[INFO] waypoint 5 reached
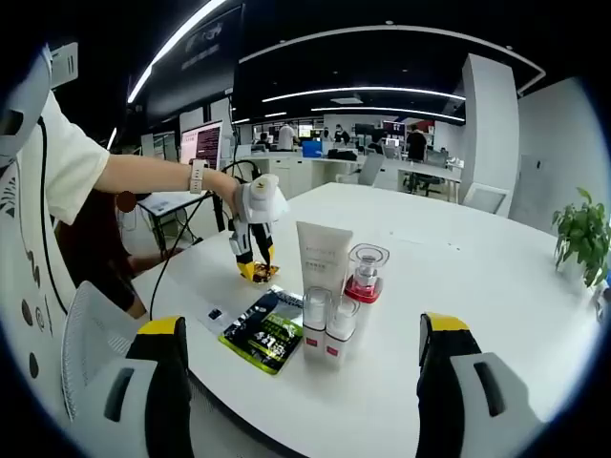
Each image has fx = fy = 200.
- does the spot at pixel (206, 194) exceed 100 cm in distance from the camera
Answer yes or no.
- no
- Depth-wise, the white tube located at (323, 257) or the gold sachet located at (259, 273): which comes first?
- the white tube
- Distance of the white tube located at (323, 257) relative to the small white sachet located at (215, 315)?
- Somewhere around 24.2 cm.
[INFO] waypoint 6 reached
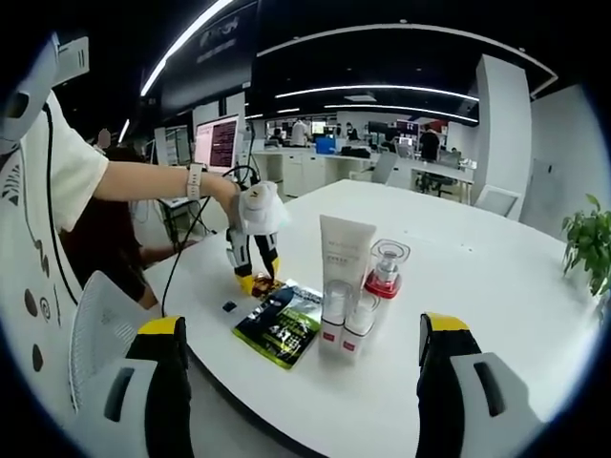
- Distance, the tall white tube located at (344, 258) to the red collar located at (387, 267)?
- The distance is about 4.7 cm.
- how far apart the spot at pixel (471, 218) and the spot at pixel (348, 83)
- The distance is about 447.0 cm.
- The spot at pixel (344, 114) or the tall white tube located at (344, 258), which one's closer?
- the tall white tube located at (344, 258)
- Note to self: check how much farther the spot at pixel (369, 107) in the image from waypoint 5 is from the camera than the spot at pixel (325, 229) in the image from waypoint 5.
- It's 422.9 cm farther away.
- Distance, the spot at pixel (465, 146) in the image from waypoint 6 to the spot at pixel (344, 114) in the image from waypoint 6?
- Just about 342.0 cm.
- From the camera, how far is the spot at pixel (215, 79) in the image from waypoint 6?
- That's 47.1 cm.
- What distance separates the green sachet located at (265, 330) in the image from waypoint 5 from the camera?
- About 28.8 cm.
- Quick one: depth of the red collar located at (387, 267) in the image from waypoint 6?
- 19.3 cm.
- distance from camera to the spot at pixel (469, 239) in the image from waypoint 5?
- About 52.6 cm.
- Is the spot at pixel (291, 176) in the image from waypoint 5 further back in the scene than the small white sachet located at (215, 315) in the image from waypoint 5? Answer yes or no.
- yes
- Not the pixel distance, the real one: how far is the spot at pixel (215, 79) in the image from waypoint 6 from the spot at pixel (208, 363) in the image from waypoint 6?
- It comes to 73.6 cm.
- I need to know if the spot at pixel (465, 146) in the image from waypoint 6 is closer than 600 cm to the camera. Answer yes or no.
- yes
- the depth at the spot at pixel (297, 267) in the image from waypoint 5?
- Somewhere near 45.2 cm.
